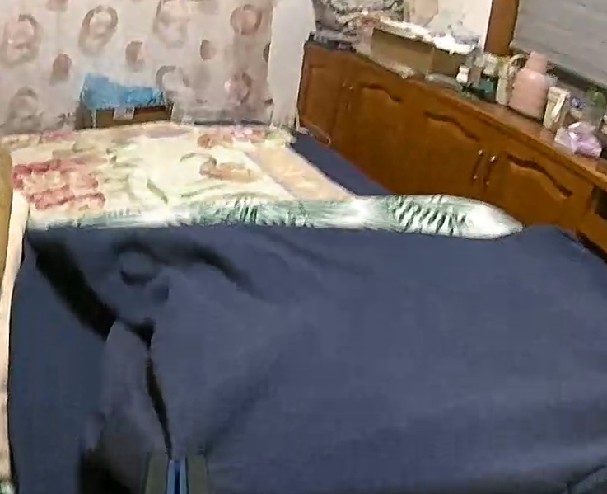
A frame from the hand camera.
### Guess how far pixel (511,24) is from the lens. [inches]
~73.5 inches

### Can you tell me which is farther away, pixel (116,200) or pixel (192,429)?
Pixel (116,200)

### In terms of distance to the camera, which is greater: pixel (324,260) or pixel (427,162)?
Pixel (427,162)

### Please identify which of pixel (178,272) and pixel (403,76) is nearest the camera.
Pixel (178,272)

